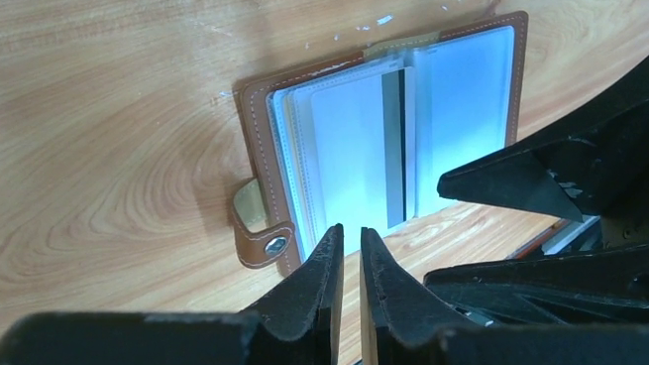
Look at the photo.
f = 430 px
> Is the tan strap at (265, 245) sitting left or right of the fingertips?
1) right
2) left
2
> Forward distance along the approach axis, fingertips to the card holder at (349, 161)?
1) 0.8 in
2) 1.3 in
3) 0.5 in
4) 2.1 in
4
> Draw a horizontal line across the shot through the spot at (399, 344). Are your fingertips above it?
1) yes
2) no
1
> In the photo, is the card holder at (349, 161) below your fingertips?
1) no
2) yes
1
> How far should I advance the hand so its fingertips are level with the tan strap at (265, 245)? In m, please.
0.006 m.
